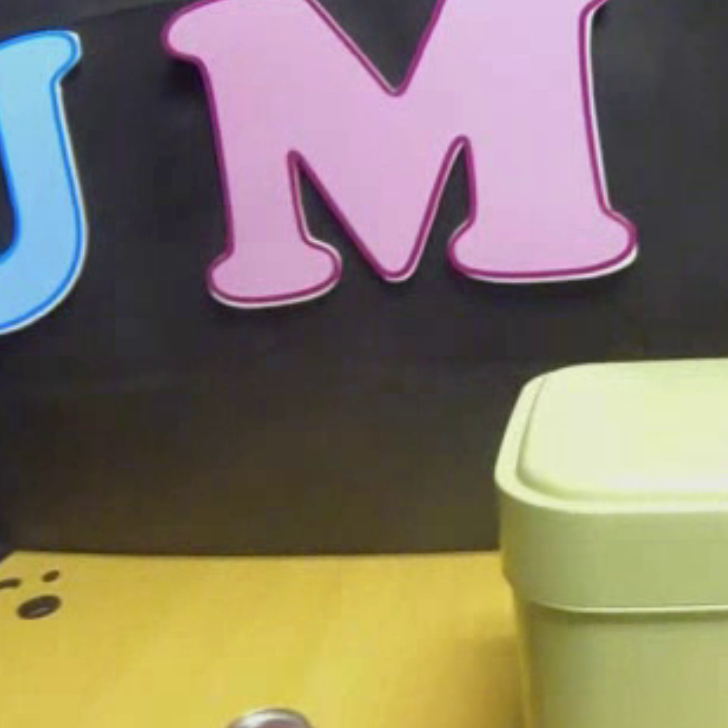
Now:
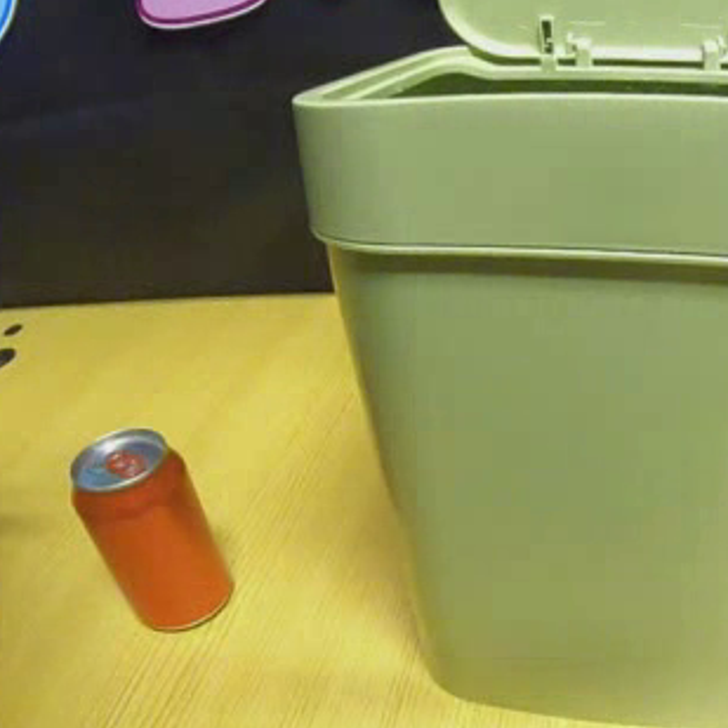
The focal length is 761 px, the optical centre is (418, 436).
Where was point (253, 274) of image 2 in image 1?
[293, 537]
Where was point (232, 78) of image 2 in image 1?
[295, 360]
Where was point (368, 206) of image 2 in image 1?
[576, 582]
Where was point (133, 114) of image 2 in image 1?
[193, 383]
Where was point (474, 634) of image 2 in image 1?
out of view
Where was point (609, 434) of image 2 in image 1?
[727, 714]
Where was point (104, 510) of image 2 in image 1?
out of view
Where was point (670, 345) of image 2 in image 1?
out of view
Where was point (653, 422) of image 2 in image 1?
out of view
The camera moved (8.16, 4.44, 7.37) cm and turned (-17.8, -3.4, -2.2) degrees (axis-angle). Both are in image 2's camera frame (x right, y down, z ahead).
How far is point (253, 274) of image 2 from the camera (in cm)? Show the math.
Match in image 1: (293, 537)
Lens distortion: too large to triangulate
Depth by eye: about 70.6 cm
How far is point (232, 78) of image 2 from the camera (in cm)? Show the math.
Match in image 1: (295, 360)
Lens distortion: too large to triangulate
Depth by eye: about 52.9 cm
